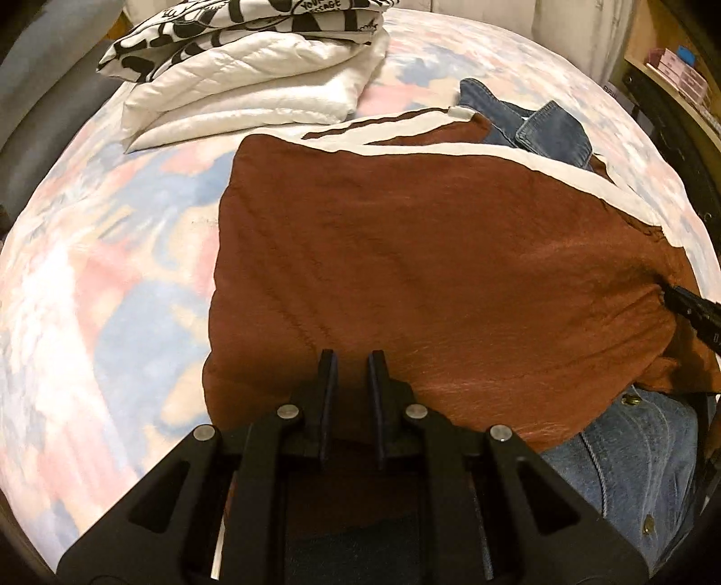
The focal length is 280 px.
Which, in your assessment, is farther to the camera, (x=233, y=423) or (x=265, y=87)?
(x=265, y=87)

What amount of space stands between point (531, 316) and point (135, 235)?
0.272m

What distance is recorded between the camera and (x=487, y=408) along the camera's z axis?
0.103 m

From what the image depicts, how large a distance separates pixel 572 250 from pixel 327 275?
0.150m

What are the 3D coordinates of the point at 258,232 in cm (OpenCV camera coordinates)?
(-5.5, -3.0, 14.9)

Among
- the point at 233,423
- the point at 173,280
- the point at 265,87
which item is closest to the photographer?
the point at 233,423

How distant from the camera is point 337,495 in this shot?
9.0 centimetres

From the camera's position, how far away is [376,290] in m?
0.133

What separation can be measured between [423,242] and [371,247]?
0.027 metres

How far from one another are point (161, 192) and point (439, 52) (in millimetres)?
531

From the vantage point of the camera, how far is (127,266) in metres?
0.154

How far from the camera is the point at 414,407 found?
0.257 ft

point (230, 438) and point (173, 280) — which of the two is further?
point (173, 280)

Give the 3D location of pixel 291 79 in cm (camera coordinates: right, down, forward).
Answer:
(-5.9, -19.1, 20.1)

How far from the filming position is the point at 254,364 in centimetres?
11.7

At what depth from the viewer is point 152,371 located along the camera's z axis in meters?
0.123

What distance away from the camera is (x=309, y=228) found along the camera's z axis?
0.151 meters

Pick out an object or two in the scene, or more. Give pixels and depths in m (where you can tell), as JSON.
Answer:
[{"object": "large brown garment", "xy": [450, 269], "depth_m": 0.134}, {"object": "pastel patterned bedcover", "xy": [112, 269]}]
